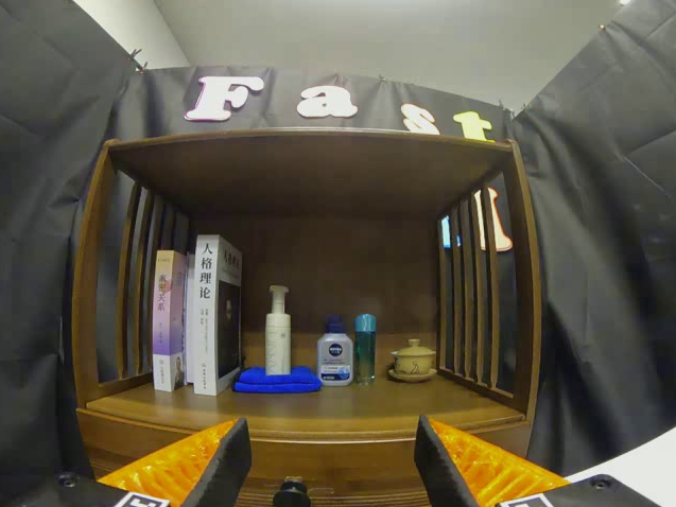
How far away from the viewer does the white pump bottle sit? 56.4 centimetres
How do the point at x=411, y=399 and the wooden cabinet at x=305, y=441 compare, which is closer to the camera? The wooden cabinet at x=305, y=441
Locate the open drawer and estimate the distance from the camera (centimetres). Not visible
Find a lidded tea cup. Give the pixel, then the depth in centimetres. x=414, y=360, 56.4 centimetres
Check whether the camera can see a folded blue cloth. Yep
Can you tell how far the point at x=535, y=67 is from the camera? 171.7 centimetres
